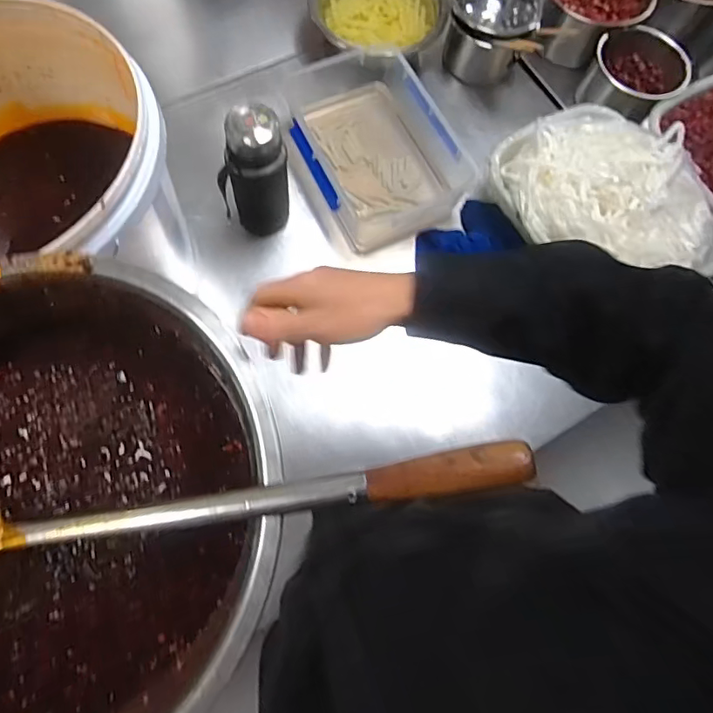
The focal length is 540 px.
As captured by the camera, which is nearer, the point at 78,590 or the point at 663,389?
the point at 663,389

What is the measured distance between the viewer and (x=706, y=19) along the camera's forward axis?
3.255 feet

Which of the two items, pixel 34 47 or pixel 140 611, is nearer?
pixel 140 611

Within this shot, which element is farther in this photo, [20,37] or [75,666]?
[20,37]

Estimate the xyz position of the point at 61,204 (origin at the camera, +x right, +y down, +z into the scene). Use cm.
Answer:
(-36.9, -19.1, 63.5)

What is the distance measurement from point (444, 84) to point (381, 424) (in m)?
0.645

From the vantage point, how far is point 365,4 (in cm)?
90.8

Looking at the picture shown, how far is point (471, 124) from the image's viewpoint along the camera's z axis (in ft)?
3.002

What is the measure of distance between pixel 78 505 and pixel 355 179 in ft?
2.036

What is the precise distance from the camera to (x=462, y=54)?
90.6 centimetres

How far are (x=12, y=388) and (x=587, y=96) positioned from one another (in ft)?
3.212

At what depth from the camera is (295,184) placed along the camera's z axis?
0.916 metres

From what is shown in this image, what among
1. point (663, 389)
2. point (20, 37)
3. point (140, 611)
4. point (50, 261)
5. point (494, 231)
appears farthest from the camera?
point (494, 231)

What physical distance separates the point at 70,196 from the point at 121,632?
477 mm

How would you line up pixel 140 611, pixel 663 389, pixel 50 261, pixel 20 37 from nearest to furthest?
pixel 663 389, pixel 50 261, pixel 140 611, pixel 20 37

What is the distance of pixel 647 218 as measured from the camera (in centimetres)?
73.2

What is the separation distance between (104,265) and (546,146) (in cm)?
63.5

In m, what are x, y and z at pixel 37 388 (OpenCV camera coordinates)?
(-0.283, 0.024, 0.482)

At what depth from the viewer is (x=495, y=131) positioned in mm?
883

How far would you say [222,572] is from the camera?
18.95 inches

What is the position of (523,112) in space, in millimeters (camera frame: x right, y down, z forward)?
(300, -442, 916)

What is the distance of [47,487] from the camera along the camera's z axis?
1.534 feet

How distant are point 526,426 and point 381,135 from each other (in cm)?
51.7
